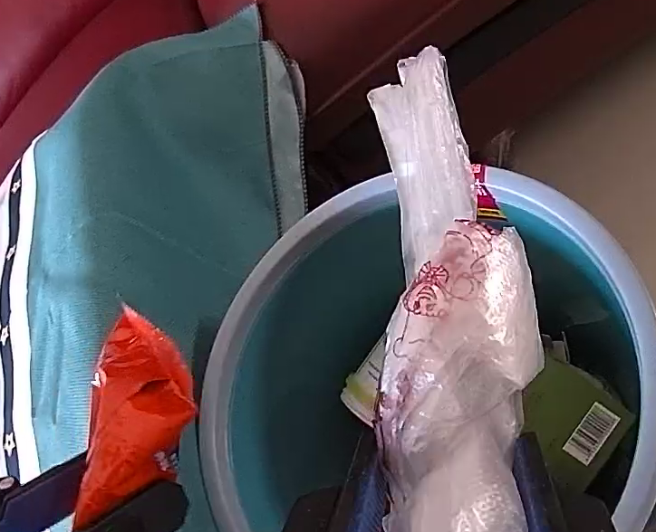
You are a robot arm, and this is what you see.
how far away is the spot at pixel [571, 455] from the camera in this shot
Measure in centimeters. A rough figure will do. 27
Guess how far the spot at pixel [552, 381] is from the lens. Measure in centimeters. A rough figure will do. 29
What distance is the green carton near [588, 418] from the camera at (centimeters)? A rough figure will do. 28
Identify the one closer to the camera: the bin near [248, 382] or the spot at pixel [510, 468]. spot at pixel [510, 468]
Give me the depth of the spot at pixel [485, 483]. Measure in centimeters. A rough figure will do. 9
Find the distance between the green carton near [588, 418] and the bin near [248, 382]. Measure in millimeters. 192
